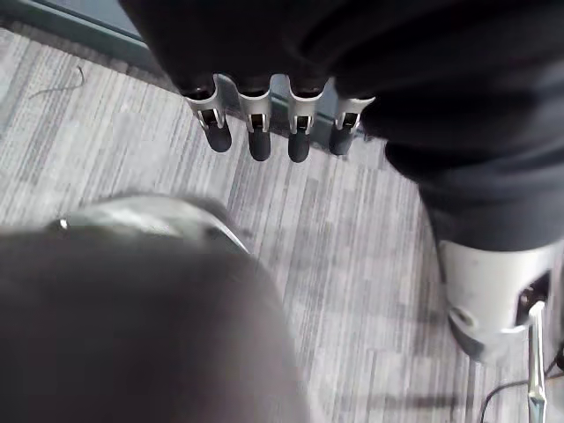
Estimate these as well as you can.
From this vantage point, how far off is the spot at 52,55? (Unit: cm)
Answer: 52.0cm
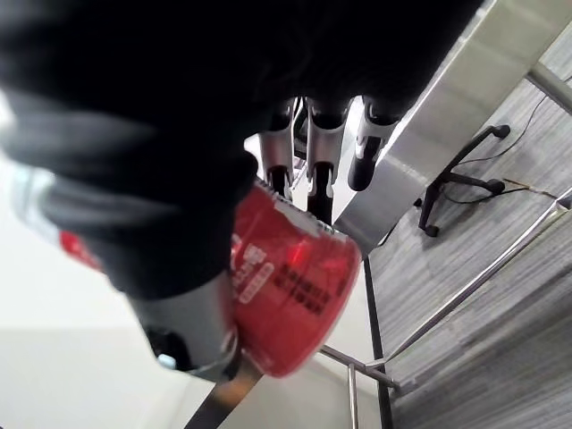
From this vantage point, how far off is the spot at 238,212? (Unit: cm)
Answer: 9.8cm
